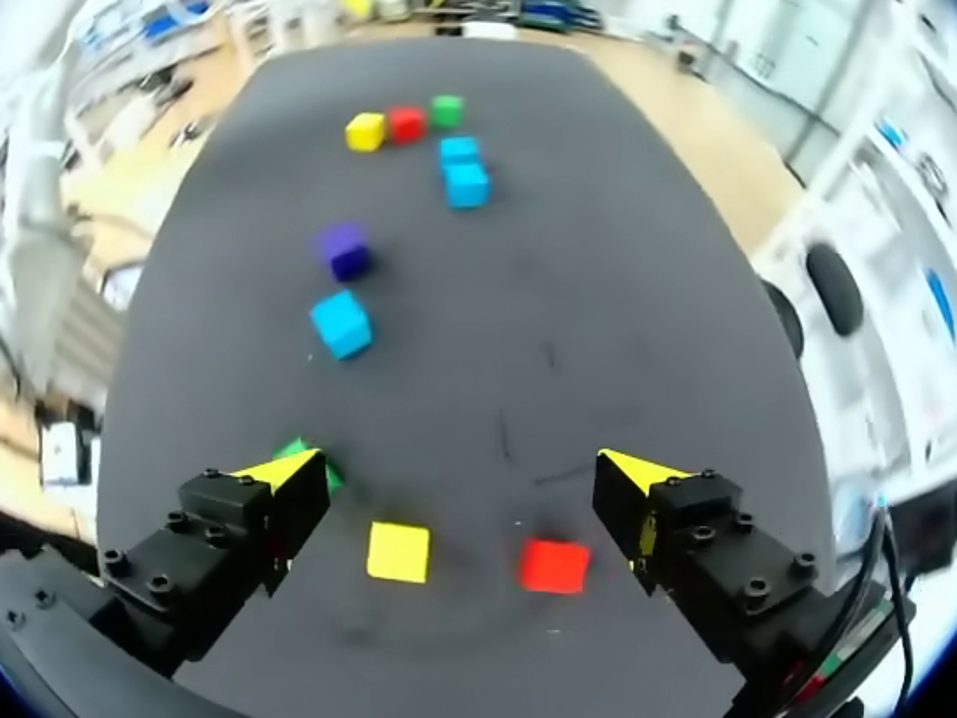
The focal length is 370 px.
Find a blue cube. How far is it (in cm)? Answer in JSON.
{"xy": [340, 319], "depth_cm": 23.3}
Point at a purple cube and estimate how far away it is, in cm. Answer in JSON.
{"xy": [343, 245], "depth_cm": 26.4}
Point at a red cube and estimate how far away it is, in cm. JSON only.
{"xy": [555, 567], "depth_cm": 17.1}
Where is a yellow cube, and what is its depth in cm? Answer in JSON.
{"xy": [398, 548], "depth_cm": 17.0}
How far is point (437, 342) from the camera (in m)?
0.266
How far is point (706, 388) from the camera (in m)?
0.269
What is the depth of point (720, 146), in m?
2.062
